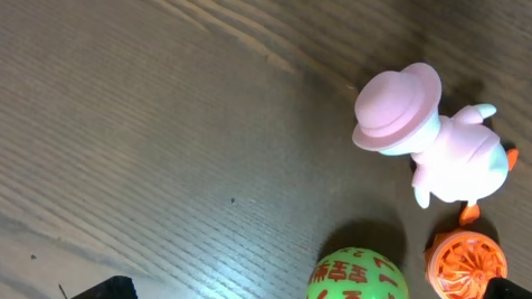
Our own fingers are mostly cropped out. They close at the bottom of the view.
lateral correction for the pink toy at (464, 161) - Right
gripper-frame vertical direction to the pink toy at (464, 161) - Down
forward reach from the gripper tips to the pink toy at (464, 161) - 0.131 meters
